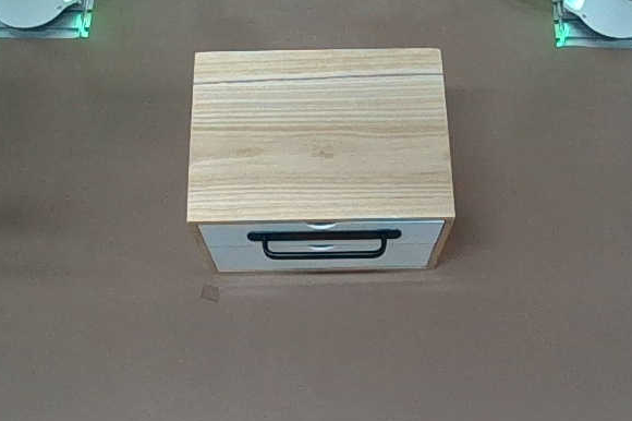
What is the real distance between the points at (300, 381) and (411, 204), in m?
0.324
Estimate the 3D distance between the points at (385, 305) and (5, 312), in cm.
58.8
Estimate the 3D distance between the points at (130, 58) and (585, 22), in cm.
81.2
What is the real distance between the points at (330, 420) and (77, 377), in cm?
38.4
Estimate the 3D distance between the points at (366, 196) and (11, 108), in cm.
68.4
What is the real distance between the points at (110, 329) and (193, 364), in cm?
14.2
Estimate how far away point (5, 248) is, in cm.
114.1
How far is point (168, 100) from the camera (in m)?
1.226
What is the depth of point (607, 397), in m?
1.055
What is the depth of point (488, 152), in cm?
119.0
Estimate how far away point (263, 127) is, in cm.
96.0
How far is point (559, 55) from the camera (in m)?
1.246
